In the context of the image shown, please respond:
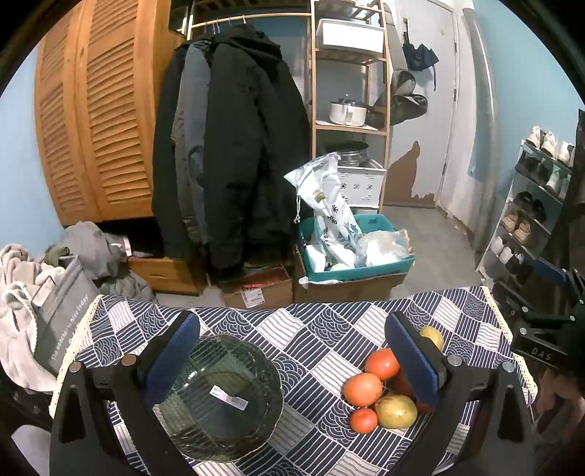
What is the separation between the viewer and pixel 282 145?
60.7 cm

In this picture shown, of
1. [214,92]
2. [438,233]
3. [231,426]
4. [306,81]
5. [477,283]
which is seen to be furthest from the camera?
[438,233]

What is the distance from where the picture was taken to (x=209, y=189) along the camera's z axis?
553mm

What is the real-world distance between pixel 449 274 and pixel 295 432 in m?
1.270

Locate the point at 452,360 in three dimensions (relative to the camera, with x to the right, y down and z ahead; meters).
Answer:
(0.063, 0.044, 0.062)

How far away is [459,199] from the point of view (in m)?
1.482

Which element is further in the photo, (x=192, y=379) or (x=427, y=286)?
(x=427, y=286)

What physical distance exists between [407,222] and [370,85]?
1088mm

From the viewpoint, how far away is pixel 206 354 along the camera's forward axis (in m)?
0.396

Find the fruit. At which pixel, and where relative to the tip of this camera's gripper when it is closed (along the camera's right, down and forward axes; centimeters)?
(362, 389), offset (11.6, 19.5, 16.7)

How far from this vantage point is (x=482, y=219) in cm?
115.4

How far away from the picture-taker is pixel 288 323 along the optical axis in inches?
17.52

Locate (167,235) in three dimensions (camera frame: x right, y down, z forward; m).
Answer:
(-0.406, -0.037, 0.659)

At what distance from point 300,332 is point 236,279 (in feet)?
1.761

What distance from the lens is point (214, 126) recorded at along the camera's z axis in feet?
1.620

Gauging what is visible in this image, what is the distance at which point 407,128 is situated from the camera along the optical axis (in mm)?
1375

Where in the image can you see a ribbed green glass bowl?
(219, 399)

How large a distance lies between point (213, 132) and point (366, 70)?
0.839m

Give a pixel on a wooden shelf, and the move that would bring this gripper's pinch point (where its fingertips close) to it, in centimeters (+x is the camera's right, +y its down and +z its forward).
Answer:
(347,92), offset (27.1, -77.6, 73.5)

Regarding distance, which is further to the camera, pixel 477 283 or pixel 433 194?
pixel 433 194
